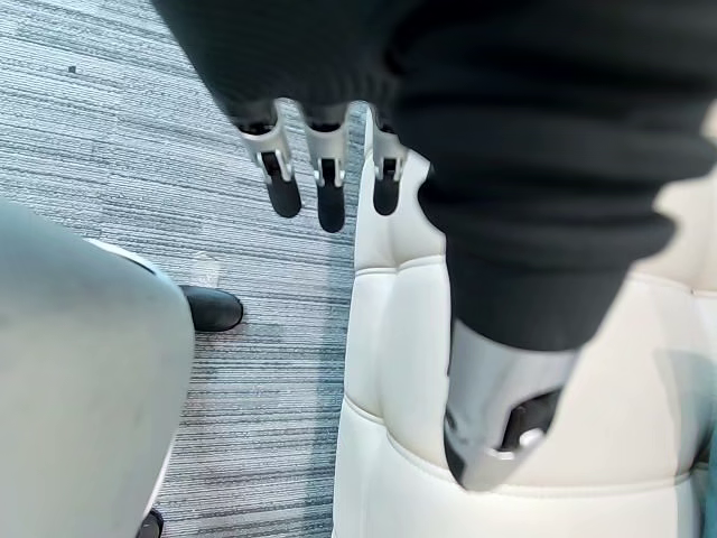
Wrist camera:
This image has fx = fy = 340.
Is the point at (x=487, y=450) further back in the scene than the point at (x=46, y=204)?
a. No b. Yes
a
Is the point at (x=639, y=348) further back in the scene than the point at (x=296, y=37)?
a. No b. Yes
b
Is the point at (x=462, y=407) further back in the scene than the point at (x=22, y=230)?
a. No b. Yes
a
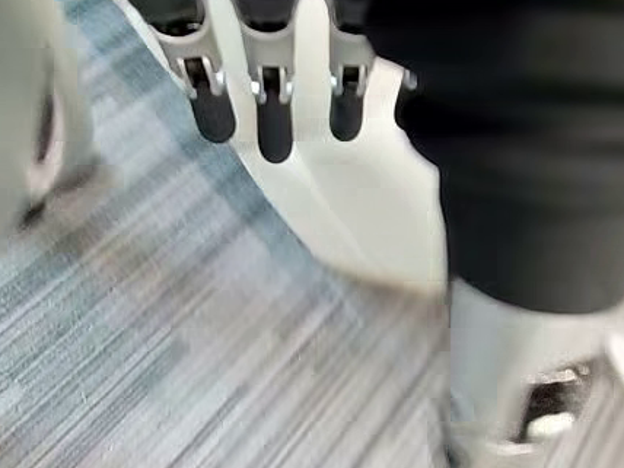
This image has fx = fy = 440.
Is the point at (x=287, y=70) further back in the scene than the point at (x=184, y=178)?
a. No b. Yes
a
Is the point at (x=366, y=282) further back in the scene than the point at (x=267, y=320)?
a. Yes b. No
a
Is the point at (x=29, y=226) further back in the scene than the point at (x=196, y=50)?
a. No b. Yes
b
